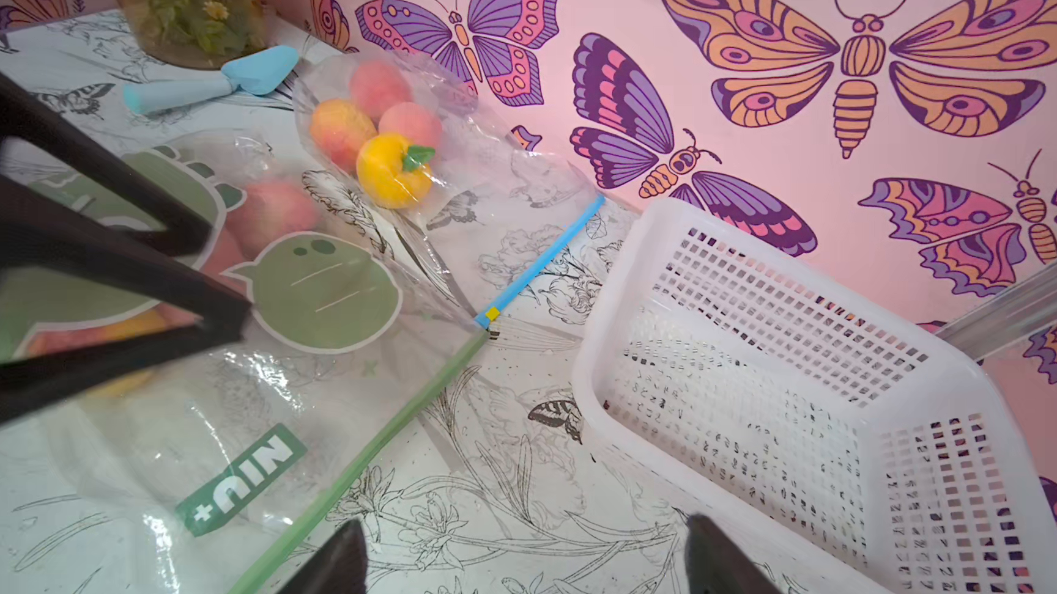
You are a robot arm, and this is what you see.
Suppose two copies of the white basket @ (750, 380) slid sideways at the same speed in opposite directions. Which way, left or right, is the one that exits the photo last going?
Left.
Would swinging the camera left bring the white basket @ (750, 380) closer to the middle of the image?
No.
